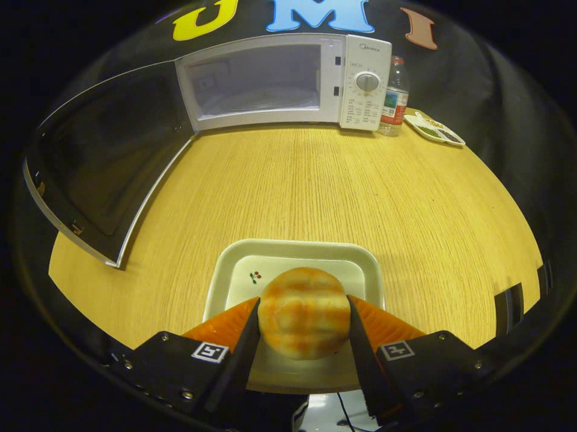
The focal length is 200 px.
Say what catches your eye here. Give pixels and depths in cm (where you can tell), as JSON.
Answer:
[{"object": "white microwave", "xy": [362, 84], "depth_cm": 23.6}, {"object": "round bread bun", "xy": [304, 312], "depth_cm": 10.4}, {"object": "square white plate", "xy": [233, 270], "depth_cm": 18.7}, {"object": "small snack tray", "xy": [434, 129], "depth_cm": 36.0}, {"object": "wooden desk", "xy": [336, 186], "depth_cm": 25.5}, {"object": "water bottle", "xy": [394, 99]}]

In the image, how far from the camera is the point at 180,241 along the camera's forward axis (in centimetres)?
22.0

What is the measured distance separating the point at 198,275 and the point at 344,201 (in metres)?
0.197

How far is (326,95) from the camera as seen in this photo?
29.3cm

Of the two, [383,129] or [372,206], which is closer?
[372,206]

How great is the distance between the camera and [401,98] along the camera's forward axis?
0.260 meters

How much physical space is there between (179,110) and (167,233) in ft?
0.950

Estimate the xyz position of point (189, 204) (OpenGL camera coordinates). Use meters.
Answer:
(-0.145, 0.020, -0.261)

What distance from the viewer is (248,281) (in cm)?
17.8

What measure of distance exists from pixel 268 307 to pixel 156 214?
0.253 metres

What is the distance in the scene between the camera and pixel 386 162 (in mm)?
285

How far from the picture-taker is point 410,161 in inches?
11.30

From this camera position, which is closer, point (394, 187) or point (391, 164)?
point (394, 187)

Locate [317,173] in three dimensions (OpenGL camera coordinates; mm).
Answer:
(41, 70, -275)

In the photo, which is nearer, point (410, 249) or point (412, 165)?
point (410, 249)

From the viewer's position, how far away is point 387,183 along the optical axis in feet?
0.829

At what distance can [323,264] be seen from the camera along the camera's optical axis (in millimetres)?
184

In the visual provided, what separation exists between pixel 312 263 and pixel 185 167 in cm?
30.8
